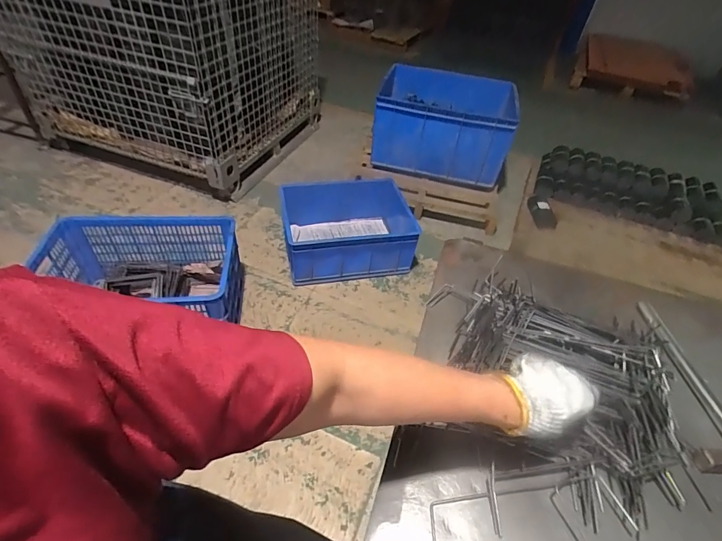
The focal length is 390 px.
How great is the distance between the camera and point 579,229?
1796 millimetres

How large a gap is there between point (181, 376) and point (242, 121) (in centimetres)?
189.3

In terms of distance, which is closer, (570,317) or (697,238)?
(570,317)

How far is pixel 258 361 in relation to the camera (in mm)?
251

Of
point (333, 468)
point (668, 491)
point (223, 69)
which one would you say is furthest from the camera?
point (223, 69)

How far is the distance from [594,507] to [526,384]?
16.1 cm

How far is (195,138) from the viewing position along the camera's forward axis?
169.3 cm

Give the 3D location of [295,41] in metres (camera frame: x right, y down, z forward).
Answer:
(-0.337, -1.182, 1.993)

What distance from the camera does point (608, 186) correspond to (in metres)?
1.94

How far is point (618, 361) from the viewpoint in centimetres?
52.1

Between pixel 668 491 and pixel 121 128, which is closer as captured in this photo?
pixel 668 491

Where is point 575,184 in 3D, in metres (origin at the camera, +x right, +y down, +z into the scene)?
(1.098, -0.442, 1.984)

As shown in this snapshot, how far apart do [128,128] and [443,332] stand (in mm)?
1871

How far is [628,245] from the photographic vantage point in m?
1.78

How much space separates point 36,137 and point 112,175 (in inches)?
19.47

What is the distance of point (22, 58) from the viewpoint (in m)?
1.69

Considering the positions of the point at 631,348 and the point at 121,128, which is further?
the point at 121,128

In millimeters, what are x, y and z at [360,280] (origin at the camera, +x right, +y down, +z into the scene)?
(-1, 44, 1632)

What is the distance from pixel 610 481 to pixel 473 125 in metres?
1.65

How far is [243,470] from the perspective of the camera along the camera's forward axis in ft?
3.58

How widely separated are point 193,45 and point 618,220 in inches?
77.05

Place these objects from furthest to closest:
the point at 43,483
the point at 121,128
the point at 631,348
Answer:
the point at 121,128 > the point at 631,348 > the point at 43,483

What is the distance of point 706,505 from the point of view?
0.43 m
